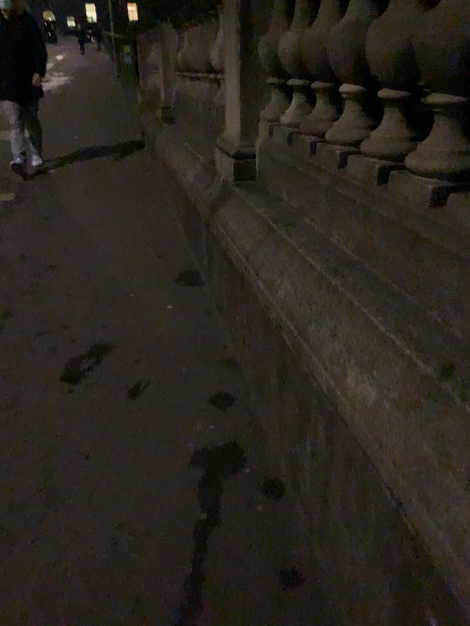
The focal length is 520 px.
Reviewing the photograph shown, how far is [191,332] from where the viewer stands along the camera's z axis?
2516 mm

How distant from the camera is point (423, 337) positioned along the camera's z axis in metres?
1.05

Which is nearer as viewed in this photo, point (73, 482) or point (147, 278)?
point (73, 482)

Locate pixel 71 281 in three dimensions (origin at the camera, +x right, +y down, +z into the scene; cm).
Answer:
(-97, -15, 309)

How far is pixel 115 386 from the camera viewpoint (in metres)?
2.16

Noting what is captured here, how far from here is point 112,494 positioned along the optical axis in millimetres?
1666

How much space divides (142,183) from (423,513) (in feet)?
14.4

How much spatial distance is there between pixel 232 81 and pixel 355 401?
5.86 ft

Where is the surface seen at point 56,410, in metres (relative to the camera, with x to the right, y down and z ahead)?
(-0.70, 0.41, 2.04)

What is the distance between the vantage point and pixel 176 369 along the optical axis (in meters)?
2.25

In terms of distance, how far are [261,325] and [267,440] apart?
1.33 ft

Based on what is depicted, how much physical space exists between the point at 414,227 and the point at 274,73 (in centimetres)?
132

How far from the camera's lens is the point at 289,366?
1.51 m

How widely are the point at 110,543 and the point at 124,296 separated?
1589mm

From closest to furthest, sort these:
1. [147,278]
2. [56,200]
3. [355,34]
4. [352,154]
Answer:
[355,34]
[352,154]
[147,278]
[56,200]

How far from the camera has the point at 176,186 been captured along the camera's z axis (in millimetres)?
3957

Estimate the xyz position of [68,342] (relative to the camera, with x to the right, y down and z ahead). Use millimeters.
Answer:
(-790, 173, 2480)

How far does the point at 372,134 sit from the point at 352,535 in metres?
1.08

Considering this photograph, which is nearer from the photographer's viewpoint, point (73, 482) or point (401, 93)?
point (401, 93)

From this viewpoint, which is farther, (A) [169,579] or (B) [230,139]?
(B) [230,139]

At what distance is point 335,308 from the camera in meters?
1.31

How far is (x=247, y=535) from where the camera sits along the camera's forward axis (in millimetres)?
1499

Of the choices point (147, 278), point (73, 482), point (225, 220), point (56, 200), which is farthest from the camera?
point (56, 200)
